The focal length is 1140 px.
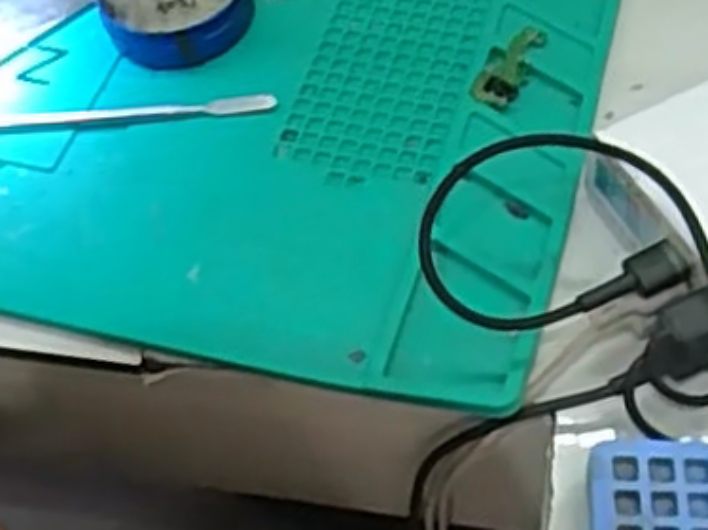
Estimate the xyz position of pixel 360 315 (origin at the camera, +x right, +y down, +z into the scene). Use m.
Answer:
(0.002, 0.016, 0.387)

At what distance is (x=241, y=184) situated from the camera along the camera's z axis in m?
0.429

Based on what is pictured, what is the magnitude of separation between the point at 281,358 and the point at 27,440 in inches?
5.59

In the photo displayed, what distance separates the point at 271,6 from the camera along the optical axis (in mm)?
478

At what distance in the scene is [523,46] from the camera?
44.4 cm

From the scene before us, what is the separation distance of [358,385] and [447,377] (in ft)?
0.094

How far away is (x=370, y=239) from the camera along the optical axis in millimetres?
406

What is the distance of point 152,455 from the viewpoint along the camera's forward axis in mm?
469

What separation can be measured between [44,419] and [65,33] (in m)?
0.156

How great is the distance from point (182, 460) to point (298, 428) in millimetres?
76

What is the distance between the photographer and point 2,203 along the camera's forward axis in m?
0.435

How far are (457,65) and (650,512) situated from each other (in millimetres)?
192

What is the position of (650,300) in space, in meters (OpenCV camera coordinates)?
(0.094, 0.011, 0.361)

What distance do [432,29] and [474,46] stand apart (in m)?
0.021

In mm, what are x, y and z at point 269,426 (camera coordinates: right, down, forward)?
(-30, 57, 421)

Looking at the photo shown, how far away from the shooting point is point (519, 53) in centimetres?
44.3

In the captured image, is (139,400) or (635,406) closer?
(635,406)

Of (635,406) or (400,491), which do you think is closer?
(635,406)

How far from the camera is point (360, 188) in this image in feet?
1.390

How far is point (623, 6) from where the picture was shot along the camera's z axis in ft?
1.516
